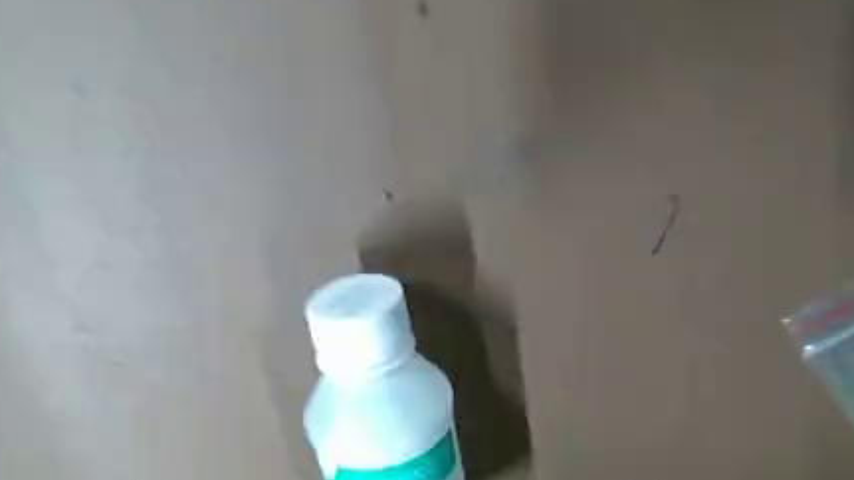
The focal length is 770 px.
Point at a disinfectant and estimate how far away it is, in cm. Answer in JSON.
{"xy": [381, 441], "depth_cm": 22.3}
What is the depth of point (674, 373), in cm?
25.9
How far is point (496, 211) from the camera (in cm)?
23.7
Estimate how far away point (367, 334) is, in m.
0.22
